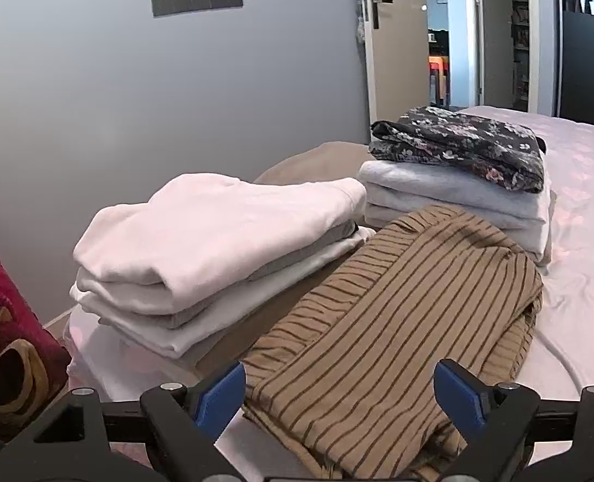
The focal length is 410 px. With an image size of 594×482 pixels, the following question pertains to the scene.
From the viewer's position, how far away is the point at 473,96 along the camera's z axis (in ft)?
10.951

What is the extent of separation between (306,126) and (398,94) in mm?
804

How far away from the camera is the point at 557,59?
2.272 metres

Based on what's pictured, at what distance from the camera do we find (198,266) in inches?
11.49

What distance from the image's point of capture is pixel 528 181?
0.396m

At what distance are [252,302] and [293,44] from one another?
1.660 meters

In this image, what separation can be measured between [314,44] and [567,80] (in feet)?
5.844

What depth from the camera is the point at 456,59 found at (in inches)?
132.16

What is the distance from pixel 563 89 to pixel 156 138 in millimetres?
2558

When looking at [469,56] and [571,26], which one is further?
[469,56]

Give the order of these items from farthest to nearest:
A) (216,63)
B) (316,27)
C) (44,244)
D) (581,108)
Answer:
(581,108)
(316,27)
(216,63)
(44,244)

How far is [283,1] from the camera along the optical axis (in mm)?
1595

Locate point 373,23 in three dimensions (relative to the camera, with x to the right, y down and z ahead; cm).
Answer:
(38.9, -122.7, 202.8)

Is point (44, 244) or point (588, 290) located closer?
point (588, 290)

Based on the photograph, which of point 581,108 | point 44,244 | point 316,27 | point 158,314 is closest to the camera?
point 158,314

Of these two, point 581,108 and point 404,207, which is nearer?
point 404,207

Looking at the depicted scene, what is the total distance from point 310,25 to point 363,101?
58.2 cm

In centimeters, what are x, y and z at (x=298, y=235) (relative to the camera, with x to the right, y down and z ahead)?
(0.1, -0.5, 36.9)

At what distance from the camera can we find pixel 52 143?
1.087 m

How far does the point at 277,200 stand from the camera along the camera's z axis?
16.75 inches

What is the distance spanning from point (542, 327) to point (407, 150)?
26.8 centimetres

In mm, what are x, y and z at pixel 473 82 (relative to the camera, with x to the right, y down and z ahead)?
(1558, -1488, 3292)

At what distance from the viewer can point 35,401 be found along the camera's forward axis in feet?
2.970
